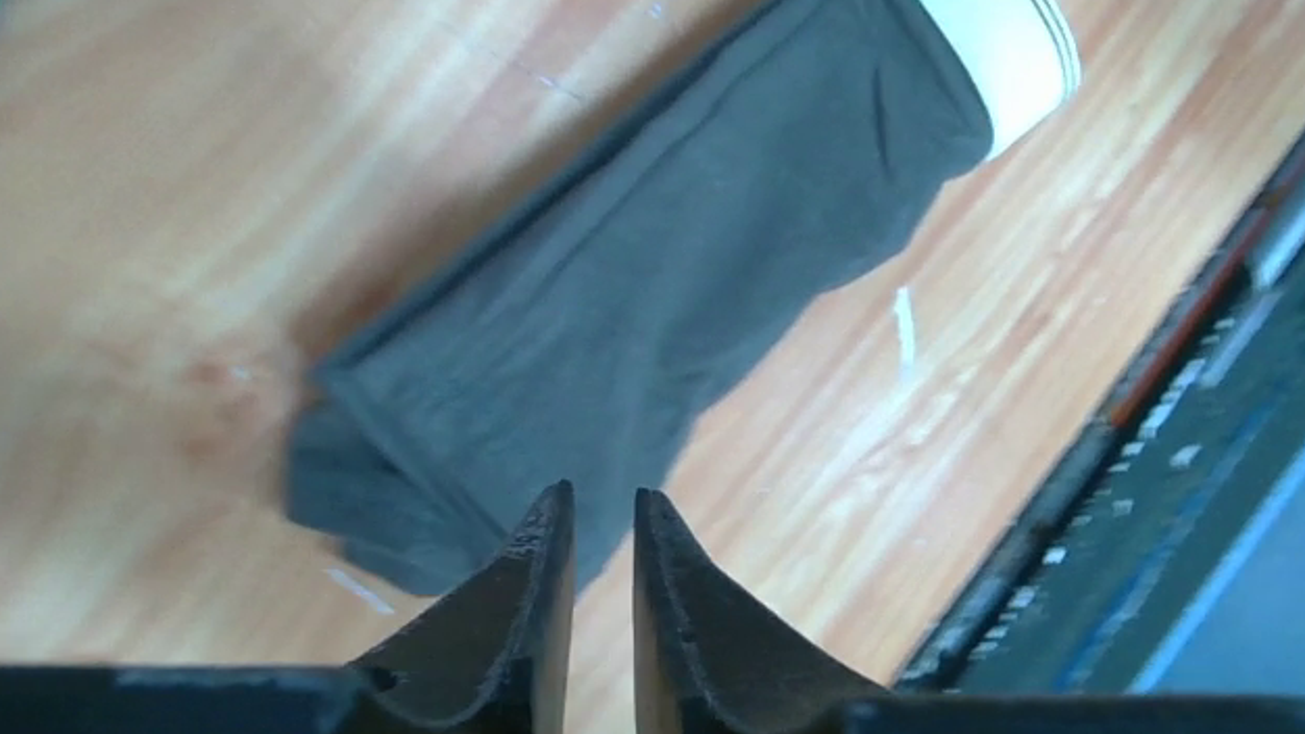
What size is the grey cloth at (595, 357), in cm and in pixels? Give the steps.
Actual size ≈ 21.1 cm
Edges: (349, 558), (959, 62)
Apparent size = sqrt((959 - 349)^2 + (558 - 62)^2) = 786 px
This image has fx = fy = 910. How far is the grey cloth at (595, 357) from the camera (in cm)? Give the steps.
Depth = focal length * actual size / apparent size = 910 * 21.1 / 786 = 24.4 cm
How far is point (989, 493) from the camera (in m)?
0.355
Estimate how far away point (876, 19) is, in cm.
24.0
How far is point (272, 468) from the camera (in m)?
0.225
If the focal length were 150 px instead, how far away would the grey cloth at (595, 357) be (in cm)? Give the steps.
Depth = focal length * actual size / apparent size = 150 * 21.1 / 786 = 4.0 cm
